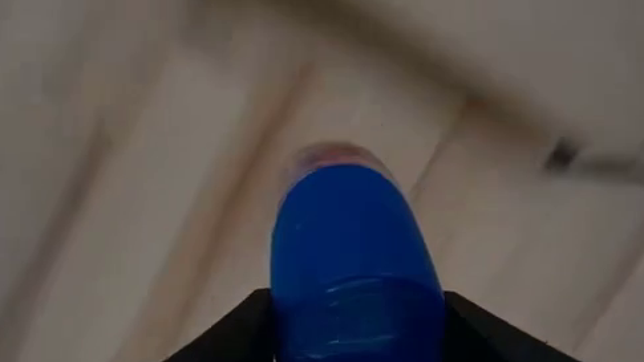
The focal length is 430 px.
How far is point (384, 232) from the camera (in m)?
0.097
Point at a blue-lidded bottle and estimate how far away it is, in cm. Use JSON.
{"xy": [355, 318], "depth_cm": 8.8}
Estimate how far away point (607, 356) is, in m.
0.260
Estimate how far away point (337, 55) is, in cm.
21.2
